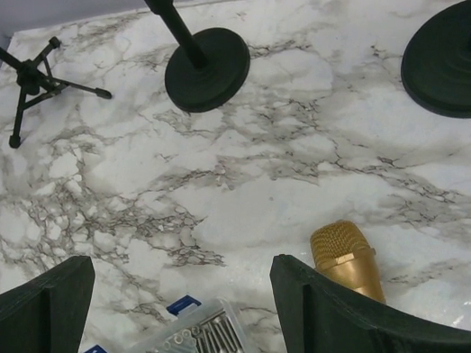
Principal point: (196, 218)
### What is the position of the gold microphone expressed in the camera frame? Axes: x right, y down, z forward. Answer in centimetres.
(11.3, 2.7, 27.1)

